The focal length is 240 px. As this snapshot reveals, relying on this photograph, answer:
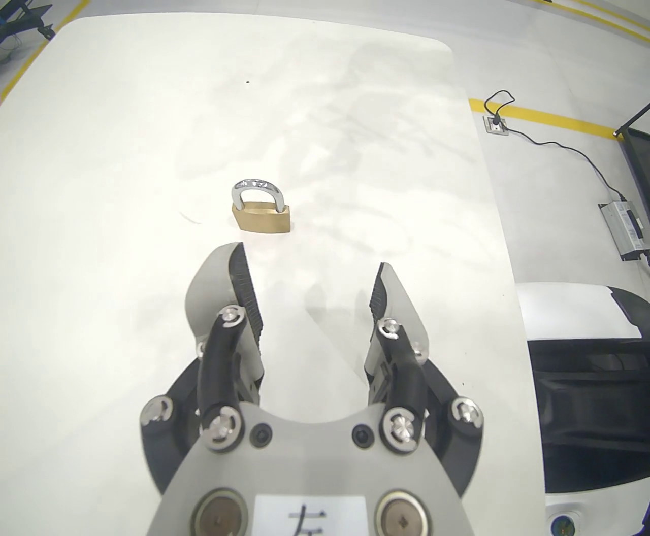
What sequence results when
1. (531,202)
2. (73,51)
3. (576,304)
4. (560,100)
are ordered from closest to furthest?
1. (73,51)
2. (576,304)
3. (531,202)
4. (560,100)

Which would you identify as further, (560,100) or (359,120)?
(560,100)

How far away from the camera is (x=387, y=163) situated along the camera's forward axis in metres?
0.253

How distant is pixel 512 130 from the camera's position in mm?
1187

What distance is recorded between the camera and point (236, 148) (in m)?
0.244

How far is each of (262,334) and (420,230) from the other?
171 mm

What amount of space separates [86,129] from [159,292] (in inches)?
8.47

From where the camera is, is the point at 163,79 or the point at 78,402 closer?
the point at 78,402

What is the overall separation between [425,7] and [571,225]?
1.813 metres

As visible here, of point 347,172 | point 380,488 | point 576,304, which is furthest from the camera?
point 576,304

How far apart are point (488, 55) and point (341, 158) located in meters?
1.985

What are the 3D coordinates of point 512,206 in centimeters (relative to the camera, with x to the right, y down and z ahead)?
(87.4, -27.5, 104.1)

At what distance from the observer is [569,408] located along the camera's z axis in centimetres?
53.6

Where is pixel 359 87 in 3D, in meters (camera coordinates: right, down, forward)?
(0.053, -0.221, 0.288)

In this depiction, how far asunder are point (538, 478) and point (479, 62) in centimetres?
202.0

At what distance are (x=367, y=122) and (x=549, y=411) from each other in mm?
828

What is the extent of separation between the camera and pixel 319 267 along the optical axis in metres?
0.209

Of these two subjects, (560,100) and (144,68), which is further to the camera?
(560,100)

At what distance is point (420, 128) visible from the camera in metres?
0.274

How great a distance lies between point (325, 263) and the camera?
211 millimetres

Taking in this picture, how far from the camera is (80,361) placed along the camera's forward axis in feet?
0.568

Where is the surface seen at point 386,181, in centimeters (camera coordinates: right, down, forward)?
(7.1, -8.9, 24.5)

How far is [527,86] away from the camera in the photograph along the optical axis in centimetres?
132.3
